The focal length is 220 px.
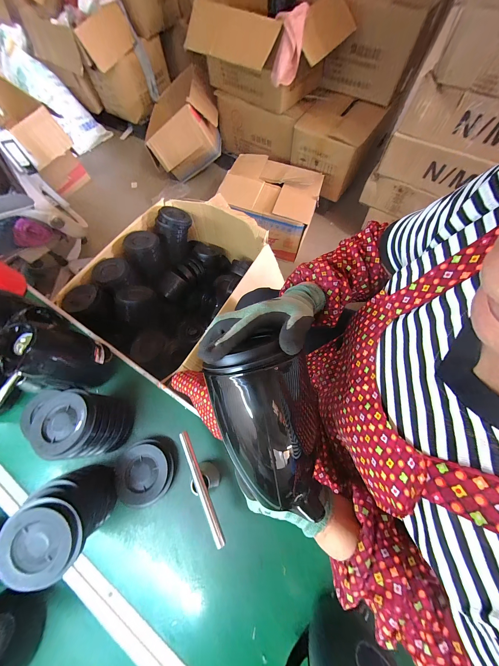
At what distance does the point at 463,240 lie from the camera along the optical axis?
216mm

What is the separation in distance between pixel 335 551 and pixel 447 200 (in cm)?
44.0

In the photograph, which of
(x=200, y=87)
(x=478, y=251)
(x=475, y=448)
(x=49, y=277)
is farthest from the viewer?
(x=49, y=277)

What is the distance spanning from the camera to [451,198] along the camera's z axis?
0.850 feet

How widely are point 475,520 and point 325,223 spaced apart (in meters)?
1.94

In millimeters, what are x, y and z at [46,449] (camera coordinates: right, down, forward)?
(-367, 210, 392)

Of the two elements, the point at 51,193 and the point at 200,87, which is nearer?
the point at 51,193

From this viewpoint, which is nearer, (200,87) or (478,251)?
(478,251)

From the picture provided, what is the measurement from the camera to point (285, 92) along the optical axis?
135.6 cm

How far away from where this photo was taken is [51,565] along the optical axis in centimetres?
33.6

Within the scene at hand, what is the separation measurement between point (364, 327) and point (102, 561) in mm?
644

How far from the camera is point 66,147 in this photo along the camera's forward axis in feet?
5.75

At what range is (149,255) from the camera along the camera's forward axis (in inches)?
31.95

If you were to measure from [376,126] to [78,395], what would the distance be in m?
2.08

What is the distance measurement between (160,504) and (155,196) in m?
2.47

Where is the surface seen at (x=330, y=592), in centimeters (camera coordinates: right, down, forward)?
(14.8, 47.4, 39.6)

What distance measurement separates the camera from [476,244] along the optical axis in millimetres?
207

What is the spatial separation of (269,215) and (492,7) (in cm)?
95.8

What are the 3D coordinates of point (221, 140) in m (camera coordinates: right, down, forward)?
(-0.229, -1.595, 1.798)

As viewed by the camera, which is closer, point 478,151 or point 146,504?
point 146,504

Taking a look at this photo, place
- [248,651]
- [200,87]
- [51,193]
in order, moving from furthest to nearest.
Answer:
[200,87]
[51,193]
[248,651]

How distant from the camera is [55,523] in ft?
1.15

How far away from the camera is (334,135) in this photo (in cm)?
133.0
